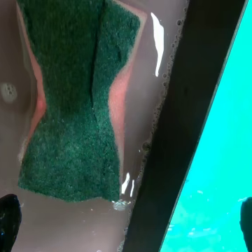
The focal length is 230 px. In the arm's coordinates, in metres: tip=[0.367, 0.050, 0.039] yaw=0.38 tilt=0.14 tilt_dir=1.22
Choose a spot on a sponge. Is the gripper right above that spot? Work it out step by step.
Sponge: pixel (71, 133)
Spot straight below the gripper: (126, 184)
Offset right in the picture ≈ -0.023 m
Offset up in the picture ≈ 0.028 m
Picture right, in the arm's axes = (cos(yaw), sin(yaw)) = (cos(0.38), sin(0.38)) = (0.929, 0.371)
Picture up, in the arm's axes = (-sin(yaw), cos(yaw)) = (-0.371, 0.929)
Move = offset right · picture right + offset up · picture up = -0.023 · (0.929, 0.371) + 0.028 · (-0.371, 0.929) = (-0.032, 0.017) m
New position = tip + move = (0.367, 0.050) + (-0.032, 0.017) = (0.335, 0.067) m
Length of the move = √((-0.032)² + 0.017²) = 0.036 m
Lined up (within 0.02 m)? 0.036 ≥ 0.02, so no
